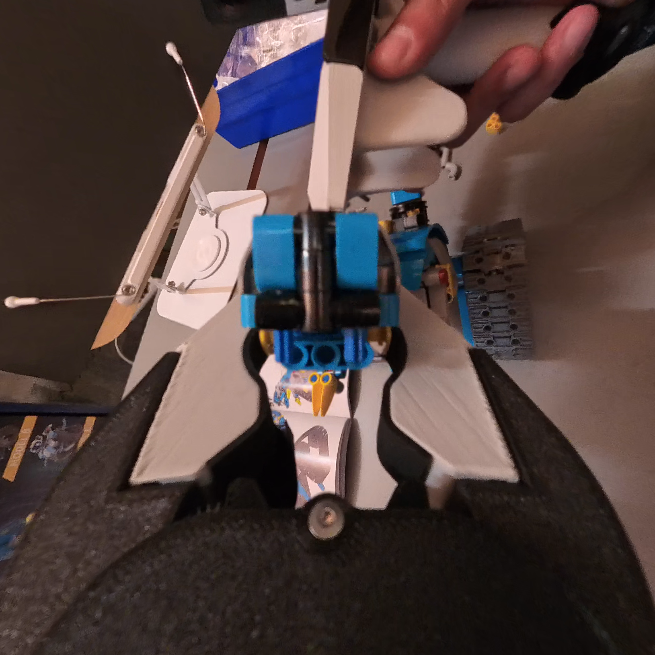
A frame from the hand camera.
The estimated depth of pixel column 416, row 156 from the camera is 15.4 centimetres.
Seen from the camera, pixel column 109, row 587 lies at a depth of 4.7 centimetres.
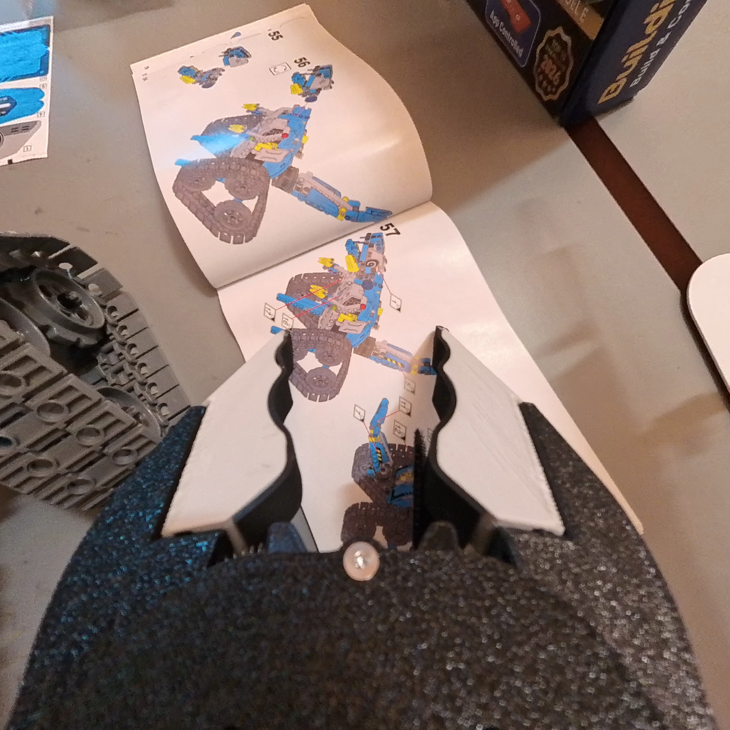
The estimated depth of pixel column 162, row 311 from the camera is 16.1 centimetres.
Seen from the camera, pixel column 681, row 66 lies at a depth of 19.4 centimetres.
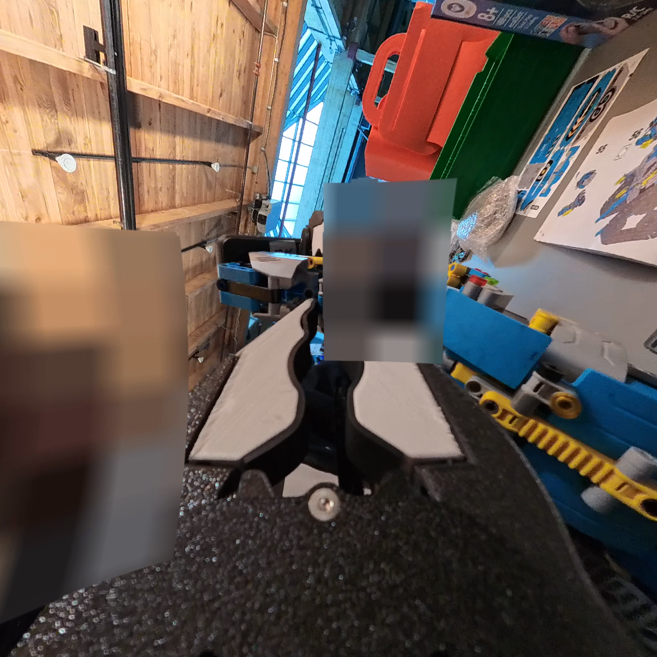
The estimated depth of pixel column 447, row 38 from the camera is 57.9 centimetres.
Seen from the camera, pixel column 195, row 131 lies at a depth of 354.3 centimetres.
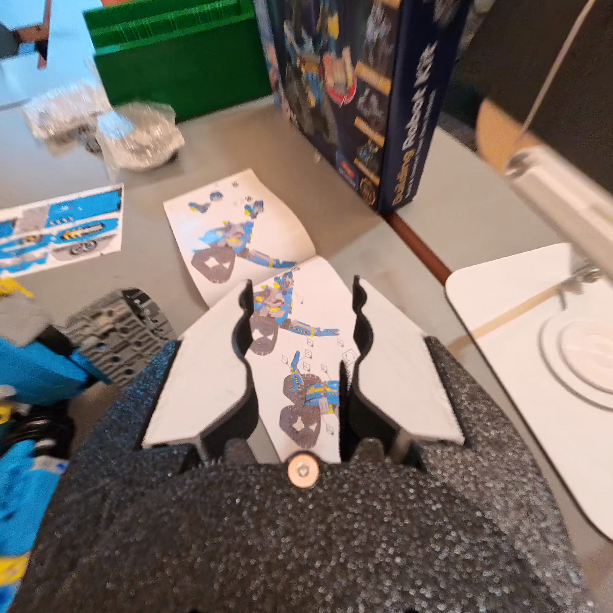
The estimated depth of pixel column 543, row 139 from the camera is 13.9 centimetres.
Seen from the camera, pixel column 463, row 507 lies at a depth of 4.6 centimetres.
